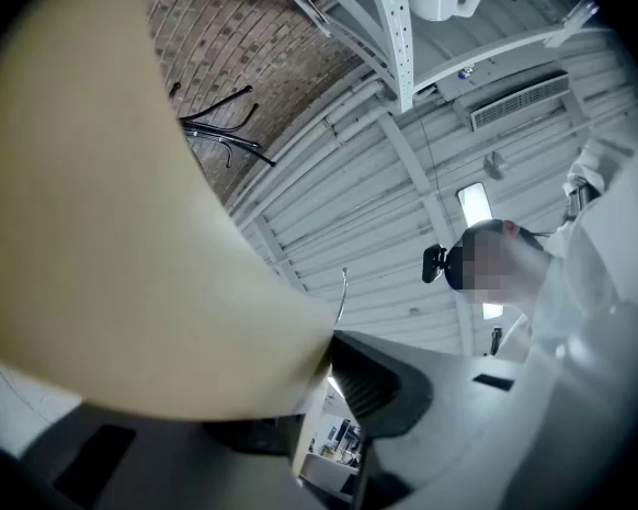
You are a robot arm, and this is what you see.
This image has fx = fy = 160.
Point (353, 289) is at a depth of 2.2 meters.
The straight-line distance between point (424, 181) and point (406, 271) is 1.0 meters.
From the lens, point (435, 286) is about 1.7 meters away.
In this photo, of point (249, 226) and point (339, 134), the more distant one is point (249, 226).
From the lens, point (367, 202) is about 1.7 meters away.
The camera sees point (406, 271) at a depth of 1.8 meters.
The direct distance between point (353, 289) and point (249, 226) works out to 1.9 meters.
